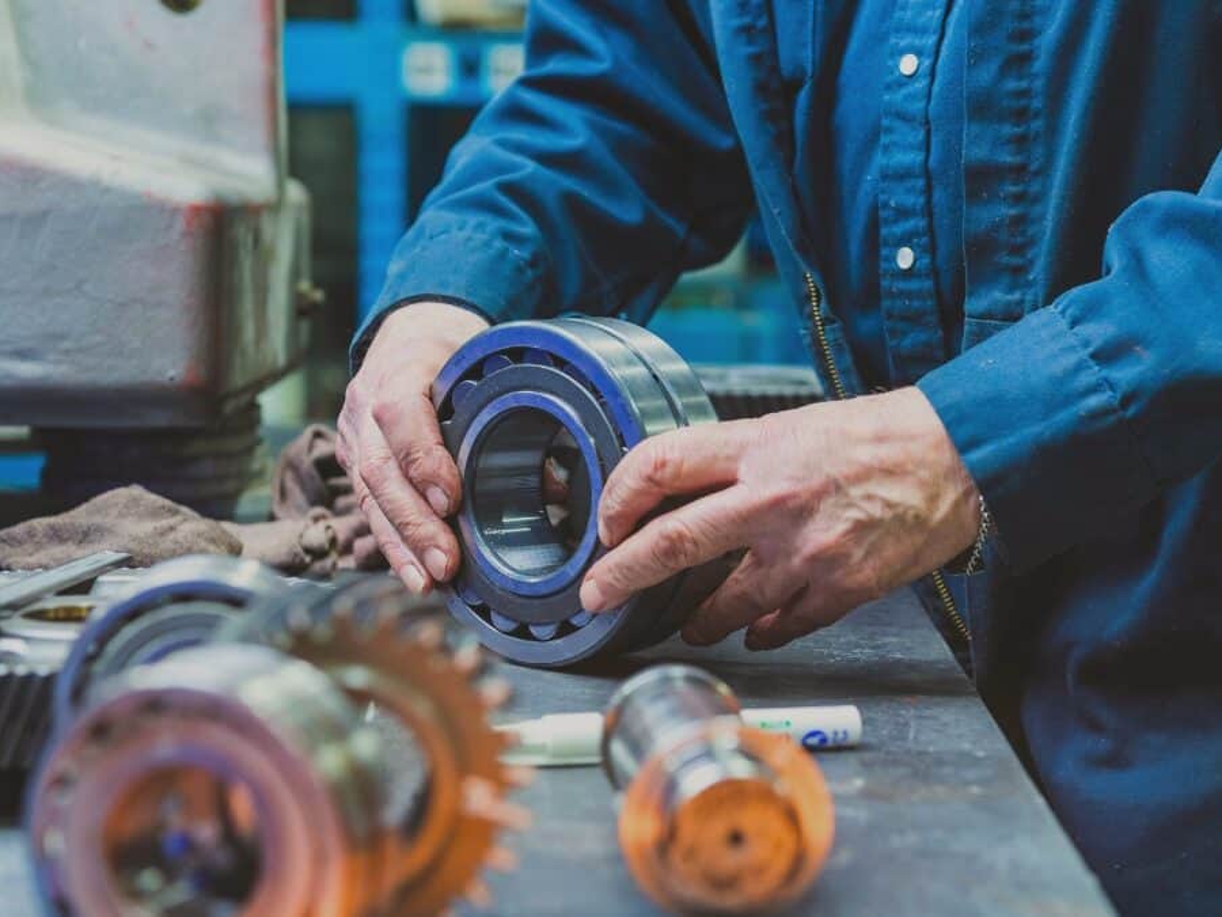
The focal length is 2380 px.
(1) the white marker pen, width
Use centimeters. No need to be exact. Just the number.
Solution: 2
(2) Tell me how long the white marker pen is, end to end. Use centimeters. No need to be exact. Just the number.
Solution: 14
(3) Length of the rusted gear at pixel (421,717)? Use centimeters. No need to be exact. Just the number.
Solution: 11
(4) Teleop here, how wide is the shirt cuff at pixel (1040,436) so I can set the jaws? Use centimeters. No need to be exact. Just the number.
Solution: 9
(5) What's the 3D distance the shirt cuff at pixel (1040,436) to the white marker pen at pixel (588,734)? Use centimeters. No need to be exact. Just the number.
Solution: 24
